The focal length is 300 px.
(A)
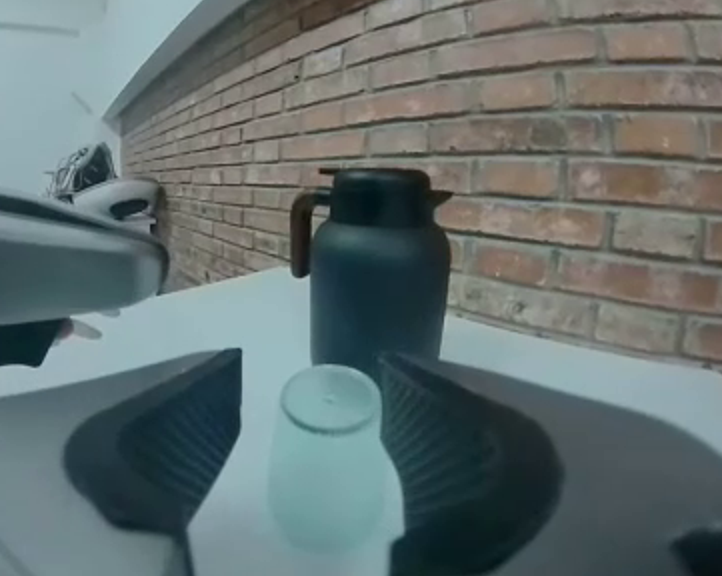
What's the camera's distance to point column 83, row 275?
7.5 cm.
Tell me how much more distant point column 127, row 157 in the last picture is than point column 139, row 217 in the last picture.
33.5 cm.
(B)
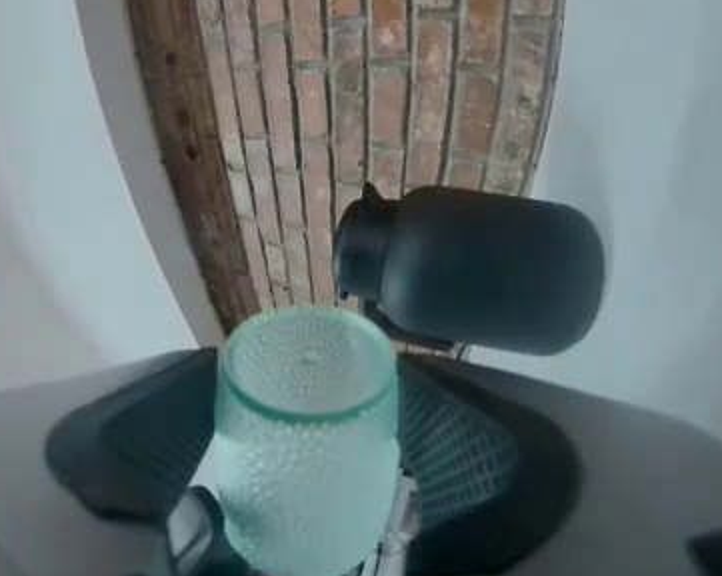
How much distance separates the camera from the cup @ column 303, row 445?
8.8 cm.
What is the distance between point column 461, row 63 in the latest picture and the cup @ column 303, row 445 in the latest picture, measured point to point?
40.4 cm.
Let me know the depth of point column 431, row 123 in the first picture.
41.0 cm.
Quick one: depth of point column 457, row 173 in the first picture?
41.3 cm.
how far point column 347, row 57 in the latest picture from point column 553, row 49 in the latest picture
26.1 cm.
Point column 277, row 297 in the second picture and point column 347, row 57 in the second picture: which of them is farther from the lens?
Point column 277, row 297 in the second picture.
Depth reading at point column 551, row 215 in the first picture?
35.9 cm.
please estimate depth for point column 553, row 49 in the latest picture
25.7 cm.
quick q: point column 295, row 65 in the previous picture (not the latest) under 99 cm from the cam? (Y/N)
Y.
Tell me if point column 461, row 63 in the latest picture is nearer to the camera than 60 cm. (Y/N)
Y.
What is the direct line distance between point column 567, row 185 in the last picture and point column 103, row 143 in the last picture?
69.3 cm.
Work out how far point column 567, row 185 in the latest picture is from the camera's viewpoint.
27.8 cm.
